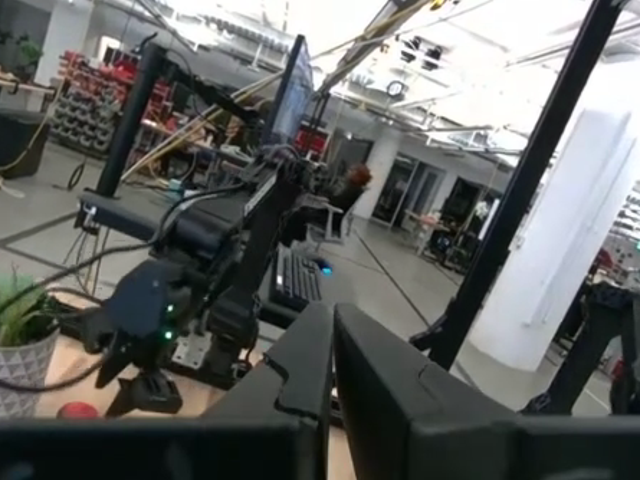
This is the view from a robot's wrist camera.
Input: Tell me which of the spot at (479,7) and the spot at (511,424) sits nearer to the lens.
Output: the spot at (511,424)
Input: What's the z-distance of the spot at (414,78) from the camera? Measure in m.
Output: roughly 5.39 metres
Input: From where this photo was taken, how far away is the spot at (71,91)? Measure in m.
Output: roughly 4.90 metres
